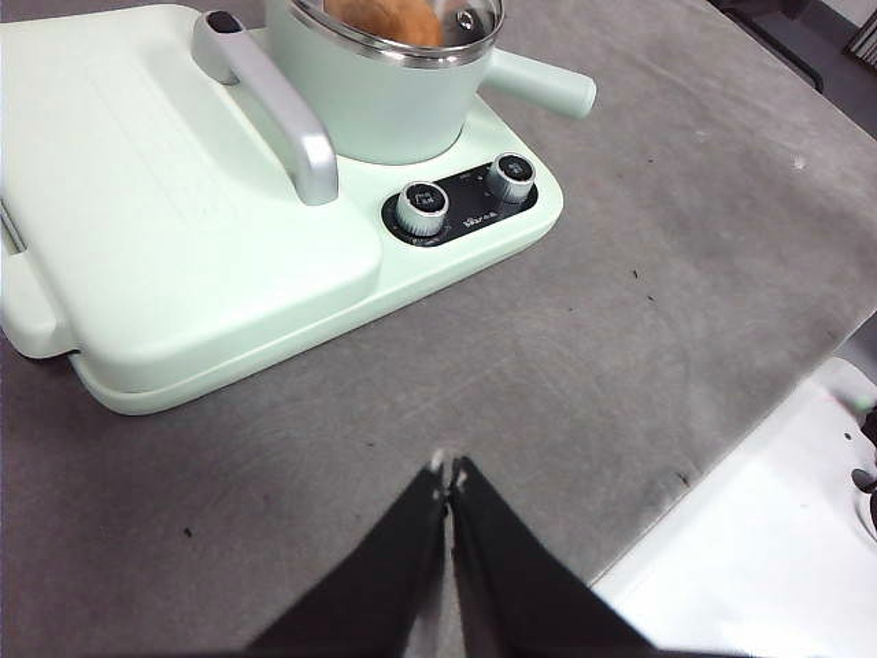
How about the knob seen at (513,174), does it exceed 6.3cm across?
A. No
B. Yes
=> A.
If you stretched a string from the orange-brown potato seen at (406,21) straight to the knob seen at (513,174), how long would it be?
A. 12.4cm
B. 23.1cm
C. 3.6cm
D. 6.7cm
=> A.
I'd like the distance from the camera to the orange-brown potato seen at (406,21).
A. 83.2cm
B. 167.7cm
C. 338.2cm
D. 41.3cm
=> D.
